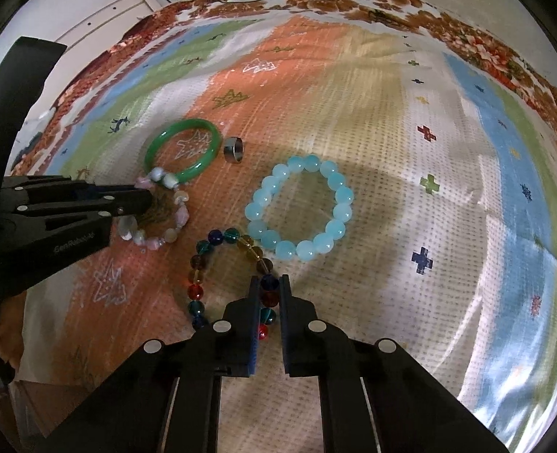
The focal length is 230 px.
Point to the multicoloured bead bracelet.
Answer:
[201, 272]

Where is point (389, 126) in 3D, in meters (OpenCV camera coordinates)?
(0.093, -0.083, 0.158)

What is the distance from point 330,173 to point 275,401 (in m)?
0.141

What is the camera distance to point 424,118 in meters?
0.161

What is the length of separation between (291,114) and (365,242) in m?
0.123

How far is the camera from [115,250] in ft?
0.453

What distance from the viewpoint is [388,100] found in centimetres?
17.5

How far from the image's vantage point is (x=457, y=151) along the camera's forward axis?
14.1 centimetres

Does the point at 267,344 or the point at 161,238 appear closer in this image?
the point at 267,344

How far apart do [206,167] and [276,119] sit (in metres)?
0.071

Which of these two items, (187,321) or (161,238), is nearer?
(187,321)

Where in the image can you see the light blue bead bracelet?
[342,196]

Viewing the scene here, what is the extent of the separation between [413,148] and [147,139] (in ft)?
0.800

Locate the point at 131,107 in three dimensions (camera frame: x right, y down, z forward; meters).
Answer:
(-0.197, -0.162, 0.223)

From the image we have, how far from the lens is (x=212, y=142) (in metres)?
0.171

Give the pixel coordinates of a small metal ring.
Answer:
[234,149]

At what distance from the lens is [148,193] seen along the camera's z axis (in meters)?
0.148

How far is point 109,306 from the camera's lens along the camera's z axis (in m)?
0.120

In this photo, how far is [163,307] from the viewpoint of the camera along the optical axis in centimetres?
11.9

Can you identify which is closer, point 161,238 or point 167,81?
point 161,238
